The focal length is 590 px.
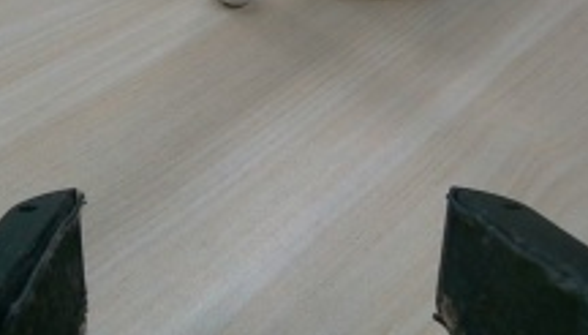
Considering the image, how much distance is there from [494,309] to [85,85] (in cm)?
13.9

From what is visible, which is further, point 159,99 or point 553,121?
point 553,121

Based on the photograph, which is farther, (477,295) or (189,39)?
(189,39)

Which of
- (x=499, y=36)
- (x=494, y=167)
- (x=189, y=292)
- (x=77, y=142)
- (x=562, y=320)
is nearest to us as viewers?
(x=562, y=320)

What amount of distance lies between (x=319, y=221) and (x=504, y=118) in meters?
0.078

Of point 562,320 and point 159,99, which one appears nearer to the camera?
point 562,320

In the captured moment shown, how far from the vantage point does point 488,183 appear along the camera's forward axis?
183 mm

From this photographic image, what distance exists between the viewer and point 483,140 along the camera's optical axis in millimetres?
195

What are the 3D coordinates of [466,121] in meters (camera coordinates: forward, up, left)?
(0.199, 0.015, -0.055)

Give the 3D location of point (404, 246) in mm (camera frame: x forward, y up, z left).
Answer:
(164, -21, -29)

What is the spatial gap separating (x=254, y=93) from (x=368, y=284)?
0.072 metres

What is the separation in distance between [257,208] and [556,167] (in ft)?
0.312

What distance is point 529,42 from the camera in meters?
0.230

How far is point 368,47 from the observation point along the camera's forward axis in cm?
21.4

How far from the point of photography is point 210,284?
146 mm

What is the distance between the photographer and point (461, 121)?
7.80 inches

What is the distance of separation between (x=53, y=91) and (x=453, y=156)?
12.5cm

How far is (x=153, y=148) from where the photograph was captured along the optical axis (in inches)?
6.66

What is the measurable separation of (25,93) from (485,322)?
14.6cm

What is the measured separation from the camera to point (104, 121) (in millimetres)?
173

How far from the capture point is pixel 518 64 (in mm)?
221

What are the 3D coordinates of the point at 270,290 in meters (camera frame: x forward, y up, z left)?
(0.148, -0.031, 0.006)

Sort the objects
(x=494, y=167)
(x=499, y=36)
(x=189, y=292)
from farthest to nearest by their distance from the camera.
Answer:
(x=499, y=36) > (x=494, y=167) > (x=189, y=292)
